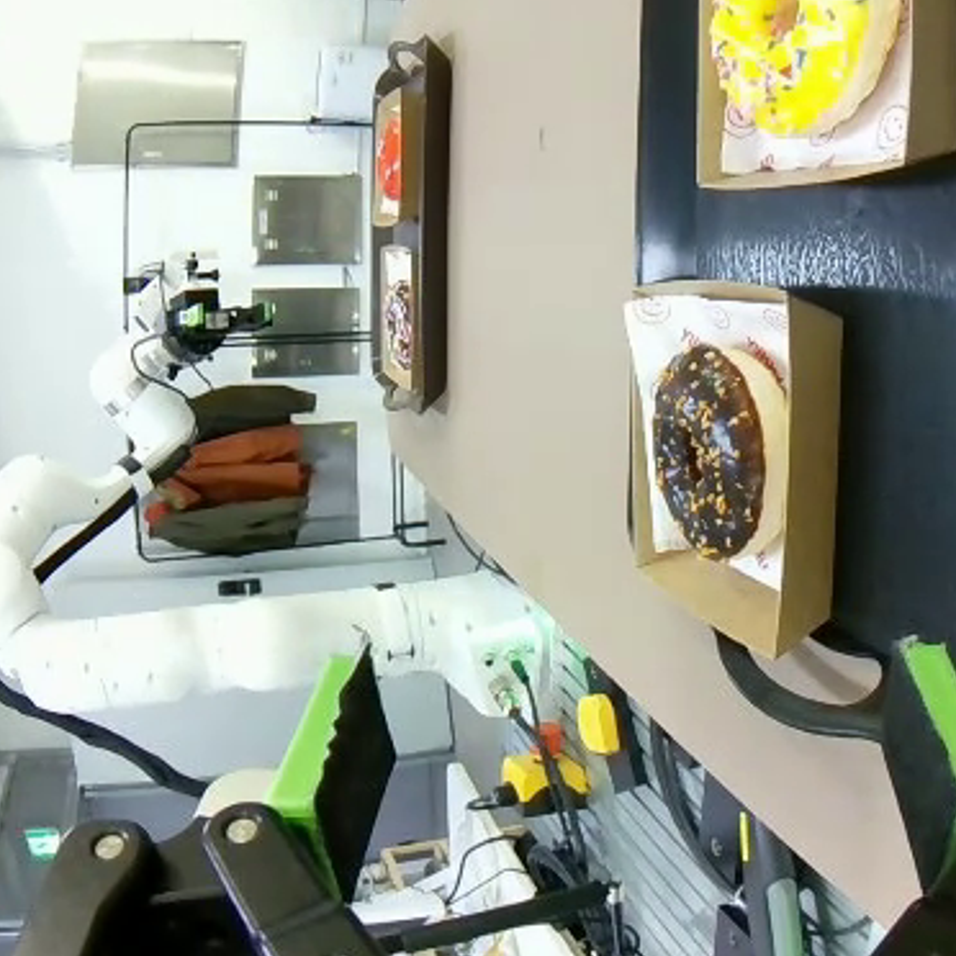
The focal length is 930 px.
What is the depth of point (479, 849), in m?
1.203
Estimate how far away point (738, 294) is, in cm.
38.0
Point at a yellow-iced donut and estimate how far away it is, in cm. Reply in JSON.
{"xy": [803, 29], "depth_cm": 31.1}
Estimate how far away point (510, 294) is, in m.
0.737
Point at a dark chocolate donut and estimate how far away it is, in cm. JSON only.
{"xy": [705, 417], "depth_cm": 39.3}
